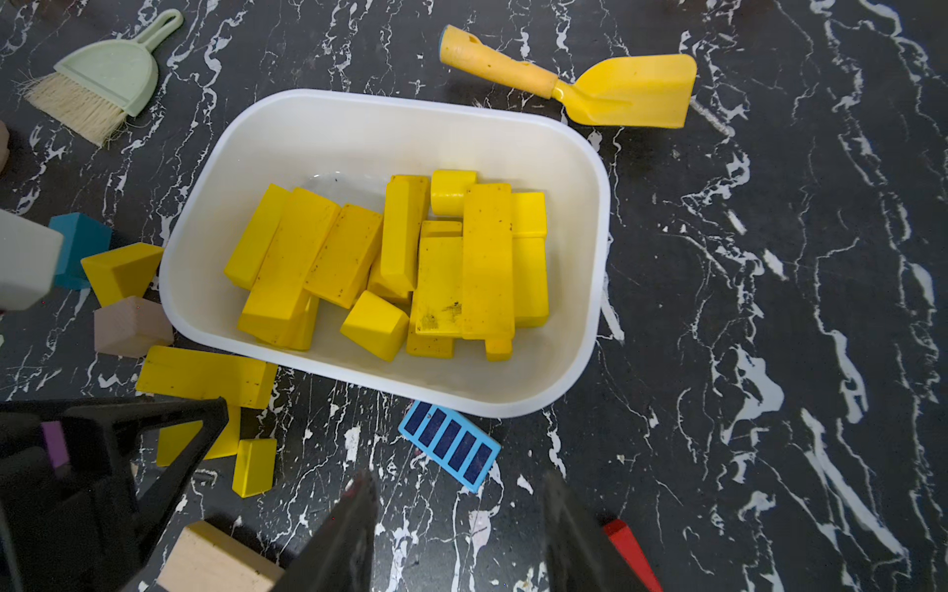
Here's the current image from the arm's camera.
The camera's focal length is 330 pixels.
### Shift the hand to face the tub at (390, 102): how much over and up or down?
Left: 1.8 in; up: 3.9 in.

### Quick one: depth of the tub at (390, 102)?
8.3 in.

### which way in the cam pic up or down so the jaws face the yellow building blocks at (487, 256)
Up.

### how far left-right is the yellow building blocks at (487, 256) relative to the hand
Right: 0.6 in.

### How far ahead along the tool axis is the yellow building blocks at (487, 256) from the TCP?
4.9 in.

